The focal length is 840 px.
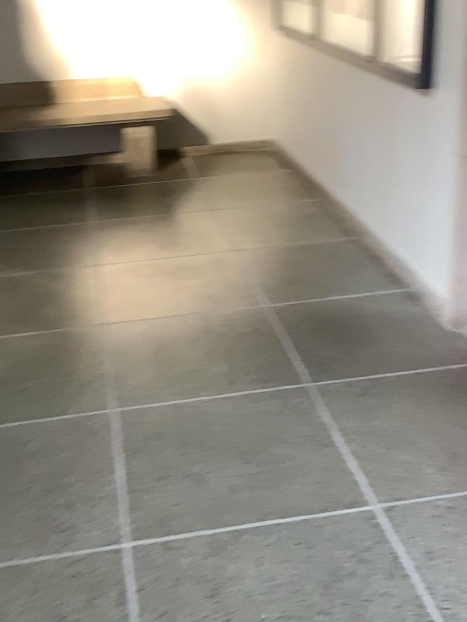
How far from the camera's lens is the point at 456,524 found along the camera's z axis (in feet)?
7.51

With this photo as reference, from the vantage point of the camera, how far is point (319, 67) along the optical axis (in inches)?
181

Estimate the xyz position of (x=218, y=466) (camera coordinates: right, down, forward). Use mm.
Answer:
(-47, 466, 2565)

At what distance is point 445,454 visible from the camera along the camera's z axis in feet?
8.44

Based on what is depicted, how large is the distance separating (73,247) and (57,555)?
91.5 inches

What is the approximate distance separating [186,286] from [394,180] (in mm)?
1045

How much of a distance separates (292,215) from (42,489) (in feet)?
8.29

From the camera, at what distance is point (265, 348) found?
3.23 m

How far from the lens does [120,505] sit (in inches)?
95.0

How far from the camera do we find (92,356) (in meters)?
3.23

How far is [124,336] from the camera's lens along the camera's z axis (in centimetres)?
337

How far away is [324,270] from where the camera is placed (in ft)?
12.8

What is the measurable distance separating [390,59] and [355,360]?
135 cm

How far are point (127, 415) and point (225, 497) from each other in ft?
1.83

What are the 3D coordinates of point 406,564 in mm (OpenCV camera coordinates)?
(432, 632, 2167)

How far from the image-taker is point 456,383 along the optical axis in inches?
116

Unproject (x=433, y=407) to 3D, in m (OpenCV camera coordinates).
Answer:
(0.66, 0.32, 2.82)
